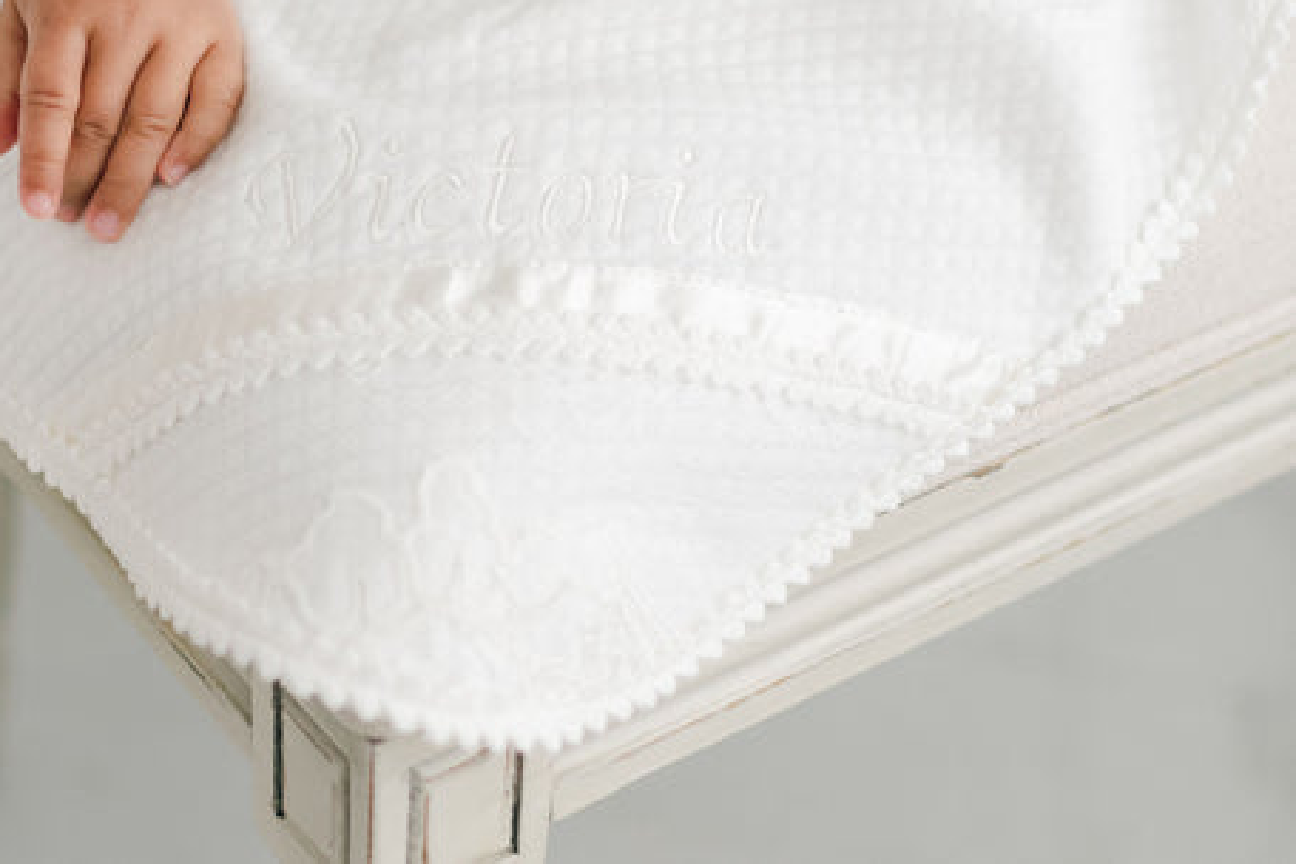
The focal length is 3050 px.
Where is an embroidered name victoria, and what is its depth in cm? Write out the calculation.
Pixel: (495, 200)
Edges: (245, 189), (757, 217)
Span in pixels = √((757 - 245)² + (217 - 189)²) = 513 px
Real span ≈ 12.5 cm
Depth = focal length · real span / span in pixels = 3050 · 12.5 / 513 = 74.3 cm
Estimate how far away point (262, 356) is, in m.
0.735
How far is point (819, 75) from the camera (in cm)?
77.7
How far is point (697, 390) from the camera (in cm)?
73.5
